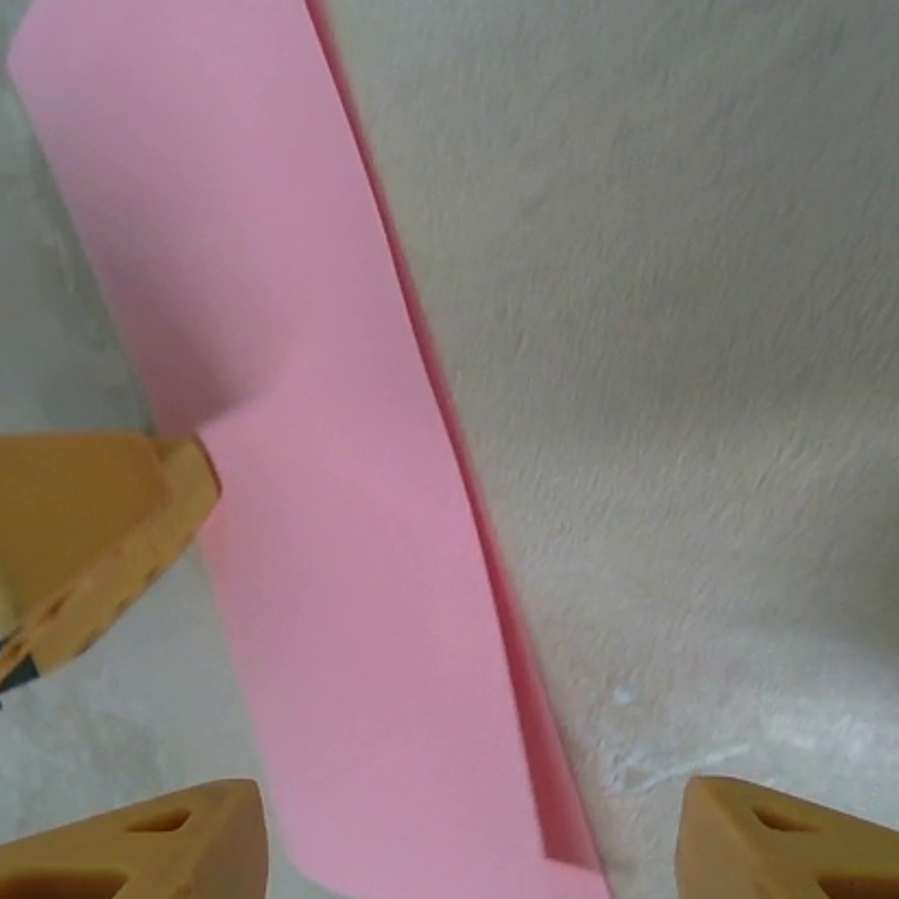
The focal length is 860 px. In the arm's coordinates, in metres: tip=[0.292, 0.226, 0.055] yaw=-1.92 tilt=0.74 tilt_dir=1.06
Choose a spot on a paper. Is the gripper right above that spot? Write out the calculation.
Paper: pixel (190, 114)
Spot straight below the gripper: (679, 664)
Error right in the picture ≈ -0.109 m
Error up in the picture ≈ 0.078 m
Picture right, in the arm's axes = (cos(yaw), sin(yaw)) = (cos(-1.92), sin(-1.92)) = (-0.342, -0.940)
Picture up, in the arm's axes = (-sin(yaw), cos(yaw)) = (0.940, -0.342)
Move = error right × picture right + error up × picture up = -0.109 × (-0.342, -0.940) + 0.078 × (0.940, -0.342) = (0.111, 0.076) m
Target = tip + move = (0.292, 0.226) + (0.111, 0.076) = (0.403, 0.302) m
Distance to move = √(0.111² + 0.076²) = 0.135 m
Lined up (within 0.02 m)? 0.135 ≥ 0.02, so no
